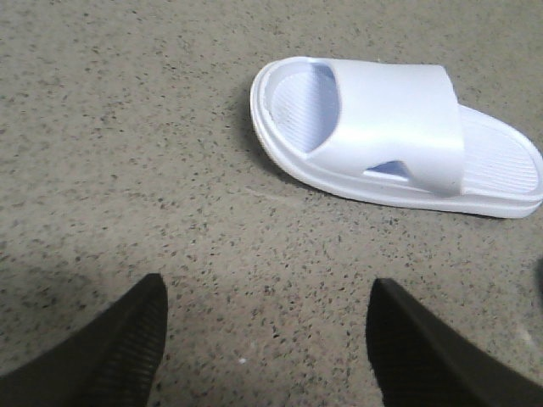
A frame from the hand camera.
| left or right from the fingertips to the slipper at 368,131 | right |
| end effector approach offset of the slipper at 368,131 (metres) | 0.135 |
